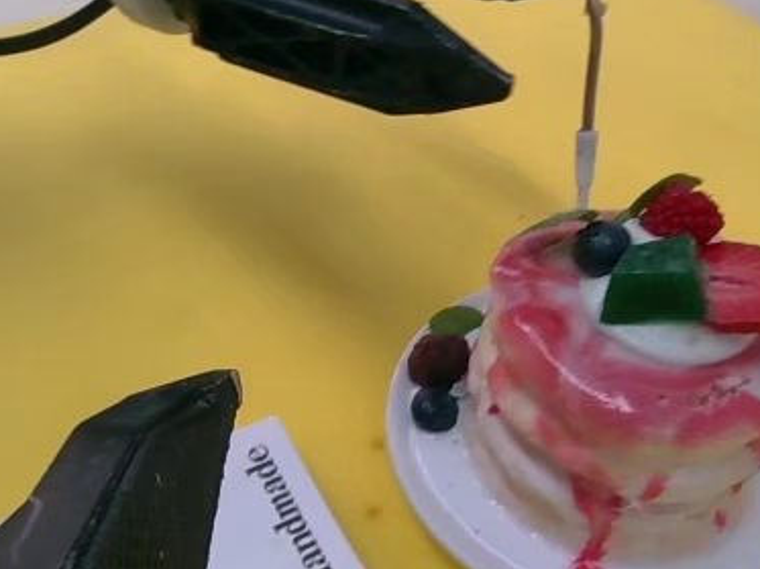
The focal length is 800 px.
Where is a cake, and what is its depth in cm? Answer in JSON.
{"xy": [622, 410], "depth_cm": 18.1}
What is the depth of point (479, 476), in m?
0.221
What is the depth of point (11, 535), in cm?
6.4
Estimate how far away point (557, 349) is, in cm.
18.8
